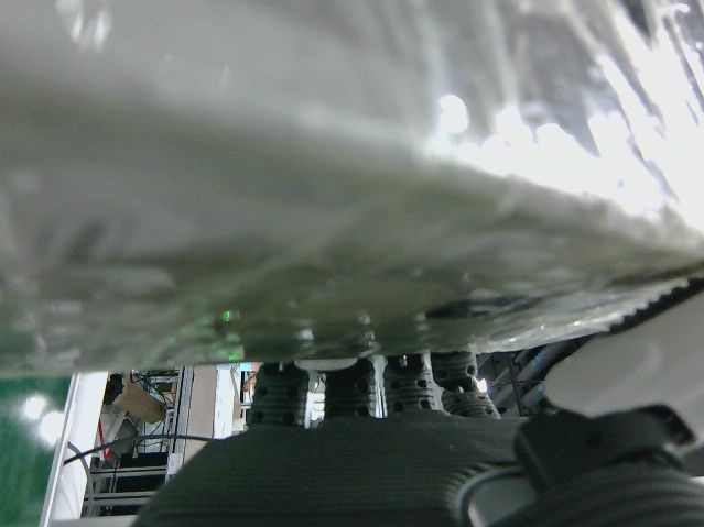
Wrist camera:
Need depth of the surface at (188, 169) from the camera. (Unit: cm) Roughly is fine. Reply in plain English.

6 centimetres.

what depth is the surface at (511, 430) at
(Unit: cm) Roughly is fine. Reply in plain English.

Somewhere near 8 centimetres.

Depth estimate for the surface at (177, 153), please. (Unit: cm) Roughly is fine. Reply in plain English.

6 centimetres from the camera.

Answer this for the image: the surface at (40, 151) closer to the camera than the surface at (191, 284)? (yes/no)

Yes

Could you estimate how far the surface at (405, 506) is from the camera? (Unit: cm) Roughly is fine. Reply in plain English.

7 centimetres from the camera.

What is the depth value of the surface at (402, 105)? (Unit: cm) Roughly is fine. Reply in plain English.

Looks like 7 centimetres.

